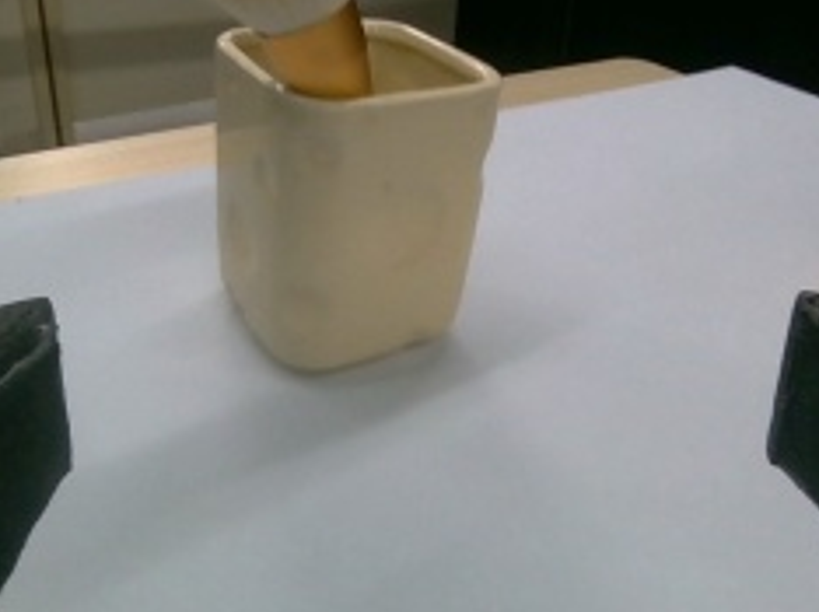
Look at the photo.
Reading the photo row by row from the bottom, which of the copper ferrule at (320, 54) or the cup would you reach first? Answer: the cup
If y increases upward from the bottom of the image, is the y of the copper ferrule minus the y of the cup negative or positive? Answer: positive
